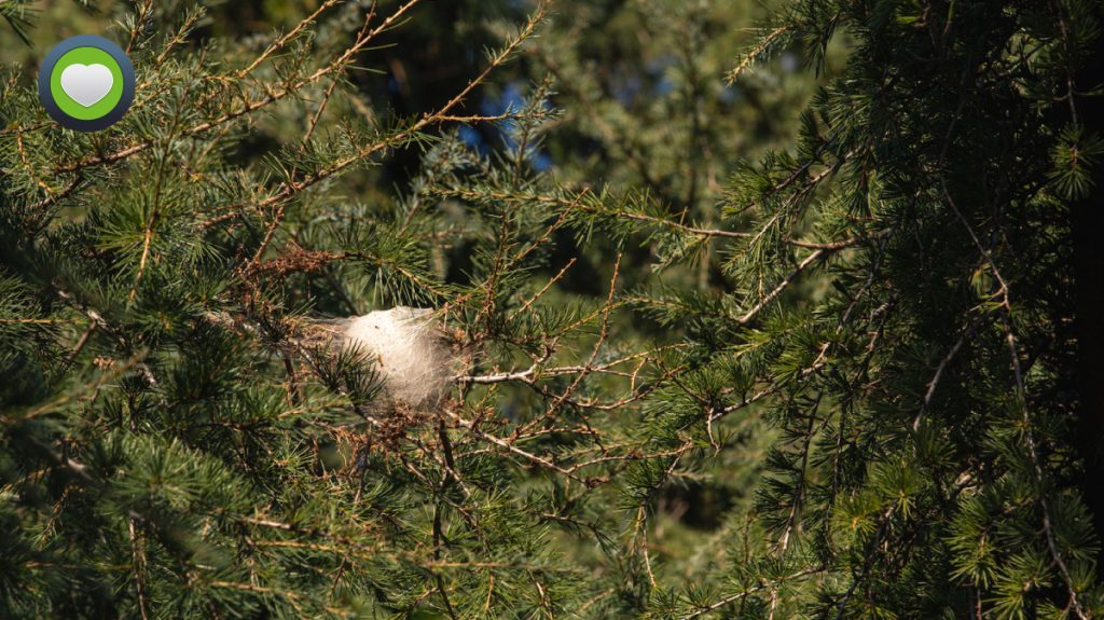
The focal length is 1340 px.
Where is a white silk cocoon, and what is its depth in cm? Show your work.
Position in the image: (405, 353)
Endpoints: (364, 315), (446, 393)
Size in pixels = √((446 − 364)² + (393 − 315)²) = 113 px
Actual size ≈ 12.0 cm
Distance = focal length × actual size ÷ size in pixels = 1340 × 12.0 ÷ 113 = 142.3 cm
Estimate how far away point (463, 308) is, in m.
1.382
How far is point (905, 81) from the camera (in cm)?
130.9
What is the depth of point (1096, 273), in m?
1.251
